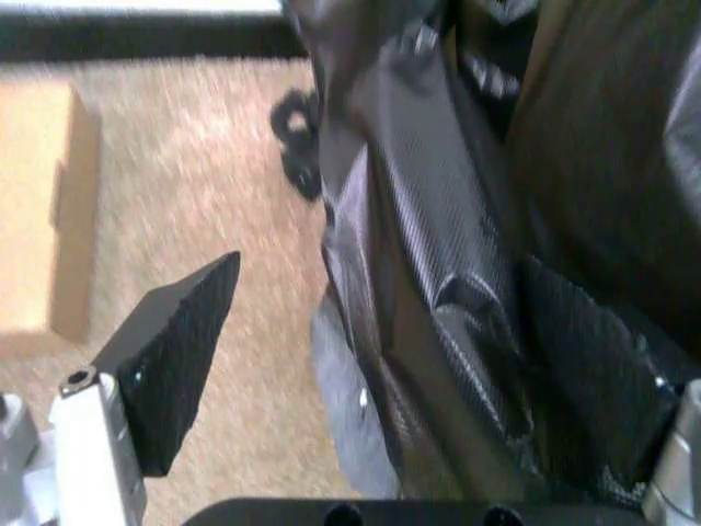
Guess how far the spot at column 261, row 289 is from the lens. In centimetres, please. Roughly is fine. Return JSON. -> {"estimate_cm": 37}
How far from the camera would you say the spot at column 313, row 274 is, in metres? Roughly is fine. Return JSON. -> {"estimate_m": 0.39}
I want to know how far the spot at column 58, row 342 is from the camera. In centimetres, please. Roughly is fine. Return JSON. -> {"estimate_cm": 29}
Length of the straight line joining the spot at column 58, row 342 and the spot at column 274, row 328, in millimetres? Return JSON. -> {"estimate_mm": 181}
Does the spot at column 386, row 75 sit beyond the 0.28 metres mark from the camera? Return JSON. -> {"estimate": false}
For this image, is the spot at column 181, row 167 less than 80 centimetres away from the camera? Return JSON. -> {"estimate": true}
